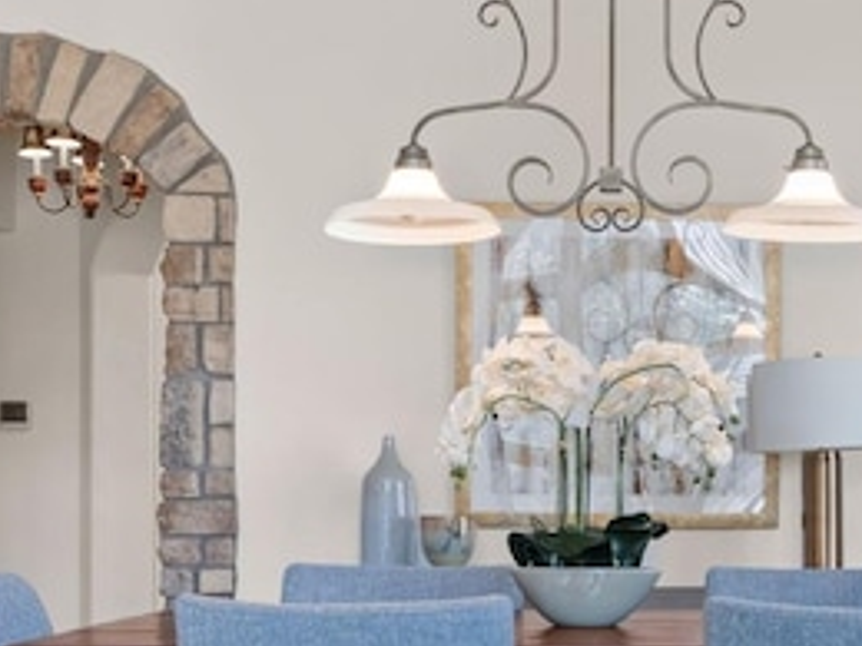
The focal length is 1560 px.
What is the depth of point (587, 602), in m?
3.045
